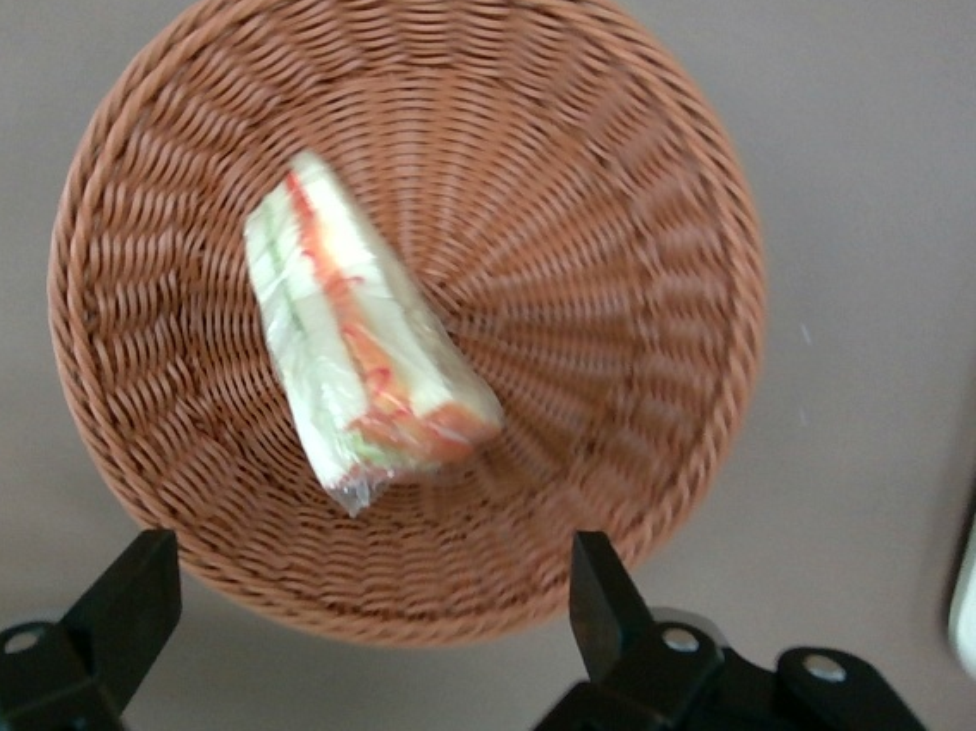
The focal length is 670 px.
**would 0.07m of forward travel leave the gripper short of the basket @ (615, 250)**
yep

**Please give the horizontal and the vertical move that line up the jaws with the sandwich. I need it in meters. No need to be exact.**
0.01 to the left; 0.04 up

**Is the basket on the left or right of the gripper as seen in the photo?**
right

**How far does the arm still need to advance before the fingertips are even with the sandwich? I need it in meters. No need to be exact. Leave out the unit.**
0.06

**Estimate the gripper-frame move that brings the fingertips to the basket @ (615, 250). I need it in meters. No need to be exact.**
0.10 to the right; 0.06 up; 0.15 forward

